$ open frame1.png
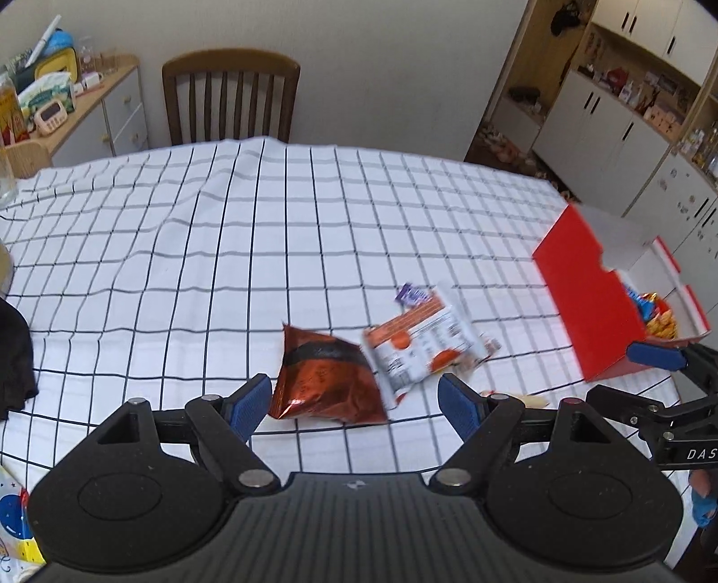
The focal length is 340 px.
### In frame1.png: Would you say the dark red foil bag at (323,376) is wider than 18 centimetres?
no

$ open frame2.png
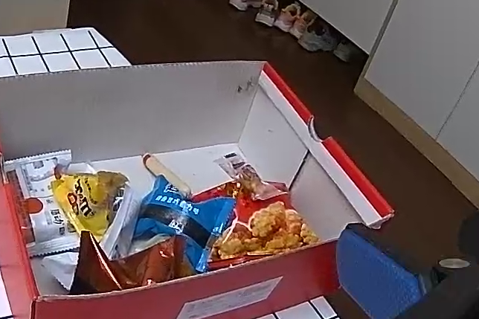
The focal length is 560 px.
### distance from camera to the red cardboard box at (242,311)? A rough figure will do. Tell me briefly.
In this image, the depth of the red cardboard box at (242,311) is roughly 39 centimetres.

